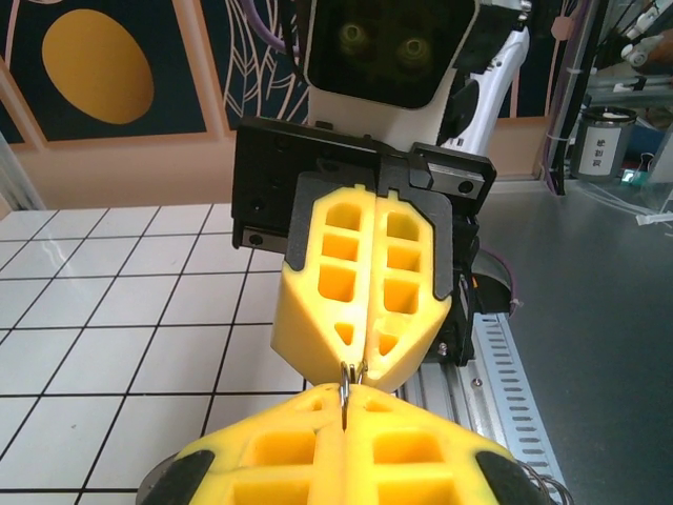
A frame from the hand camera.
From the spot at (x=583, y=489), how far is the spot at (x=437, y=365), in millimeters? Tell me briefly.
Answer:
Around 167 millimetres, point to point.
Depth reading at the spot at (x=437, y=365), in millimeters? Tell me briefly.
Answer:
Looks like 464 millimetres.
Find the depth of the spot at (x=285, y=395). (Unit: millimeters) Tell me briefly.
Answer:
Somewhere near 447 millimetres.
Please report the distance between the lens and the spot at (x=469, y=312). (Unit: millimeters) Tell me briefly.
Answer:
That's 503 millimetres.
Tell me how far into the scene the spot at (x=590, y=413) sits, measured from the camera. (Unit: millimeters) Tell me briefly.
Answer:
Roughly 408 millimetres.
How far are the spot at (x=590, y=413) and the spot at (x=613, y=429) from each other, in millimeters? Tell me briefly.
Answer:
About 22 millimetres apart.
